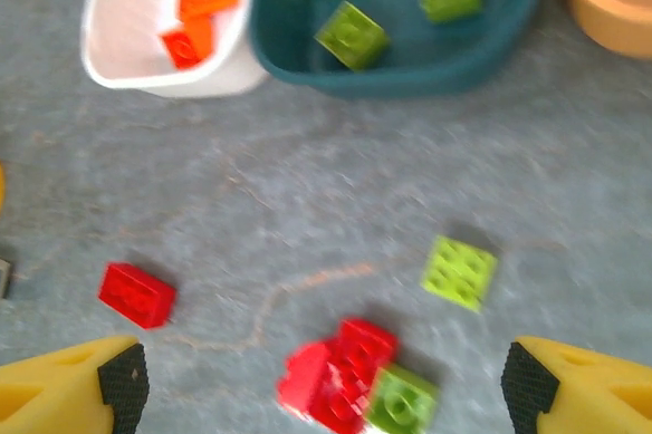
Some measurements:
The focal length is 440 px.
Should the red brick at (135, 293) go left or right if it is to be horizontally centred in this photo? -> right
is the robot's hand on the left or right of the lone yellow-green brick at (460, 270) in this shot? -> left
